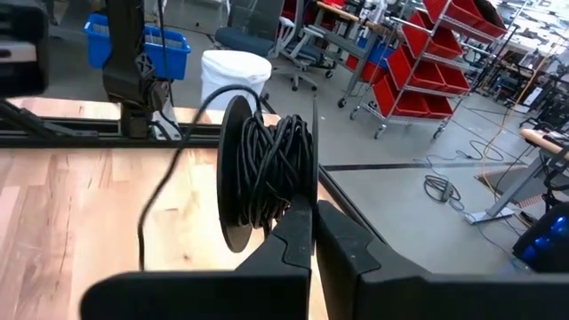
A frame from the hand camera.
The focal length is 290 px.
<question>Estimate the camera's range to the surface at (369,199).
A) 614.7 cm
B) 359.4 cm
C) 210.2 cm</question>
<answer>C</answer>
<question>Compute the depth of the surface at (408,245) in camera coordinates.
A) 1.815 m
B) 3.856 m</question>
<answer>A</answer>
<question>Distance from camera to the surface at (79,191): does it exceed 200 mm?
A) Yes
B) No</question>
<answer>A</answer>
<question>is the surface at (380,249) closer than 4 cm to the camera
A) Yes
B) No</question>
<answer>B</answer>
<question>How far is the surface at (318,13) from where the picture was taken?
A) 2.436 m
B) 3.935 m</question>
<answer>B</answer>
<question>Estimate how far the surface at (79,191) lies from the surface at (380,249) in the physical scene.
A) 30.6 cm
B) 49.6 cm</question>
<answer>B</answer>
